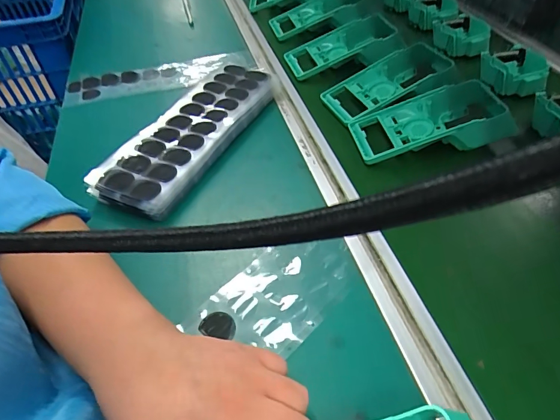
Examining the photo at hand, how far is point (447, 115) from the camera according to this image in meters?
0.503

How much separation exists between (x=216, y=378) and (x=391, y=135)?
36.1 centimetres

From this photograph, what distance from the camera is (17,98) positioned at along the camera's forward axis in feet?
2.552

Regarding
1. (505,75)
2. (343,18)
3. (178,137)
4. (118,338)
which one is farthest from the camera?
(343,18)

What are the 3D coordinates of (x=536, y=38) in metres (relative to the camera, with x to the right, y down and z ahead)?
(0.437, -0.293, 0.653)

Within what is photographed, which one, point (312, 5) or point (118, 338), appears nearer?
point (118, 338)

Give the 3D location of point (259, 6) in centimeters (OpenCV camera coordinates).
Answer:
(-4.0, -40.8, 76.6)

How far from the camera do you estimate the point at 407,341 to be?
0.986 feet

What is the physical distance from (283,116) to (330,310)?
0.995 feet

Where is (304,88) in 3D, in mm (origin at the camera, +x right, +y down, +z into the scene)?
(39, -188, 592)

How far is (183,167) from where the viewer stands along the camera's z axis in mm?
416

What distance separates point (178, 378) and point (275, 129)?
1.169 ft

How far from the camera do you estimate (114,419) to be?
0.213 meters

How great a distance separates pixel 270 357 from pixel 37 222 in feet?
0.635

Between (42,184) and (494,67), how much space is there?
576mm

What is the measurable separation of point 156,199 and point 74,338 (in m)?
0.178

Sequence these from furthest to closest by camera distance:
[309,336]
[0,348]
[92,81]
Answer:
1. [92,81]
2. [309,336]
3. [0,348]

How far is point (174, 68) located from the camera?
2.096 feet

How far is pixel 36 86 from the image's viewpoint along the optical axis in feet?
2.512

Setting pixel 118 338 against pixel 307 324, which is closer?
pixel 118 338

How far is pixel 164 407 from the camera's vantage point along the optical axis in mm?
209

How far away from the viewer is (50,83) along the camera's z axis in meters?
0.763

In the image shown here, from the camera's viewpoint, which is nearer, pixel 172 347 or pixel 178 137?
pixel 172 347
